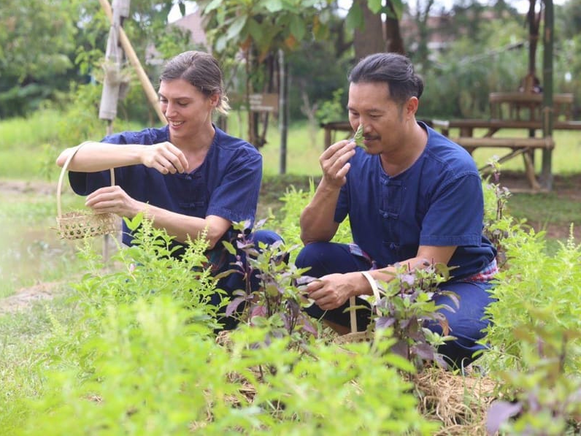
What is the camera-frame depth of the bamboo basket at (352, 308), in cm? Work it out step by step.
Edge pixels: (368, 271), (345, 342)
Physical span across the line of sight ~ 23.9 cm
Apparent span = sqrt((368 - 345)**2 + (342 - 271)**2) = 75 px
Focal length ~ 780 px
Distance = focal length * physical span / apparent span = 780 * 23.9 / 75 = 248.6 cm
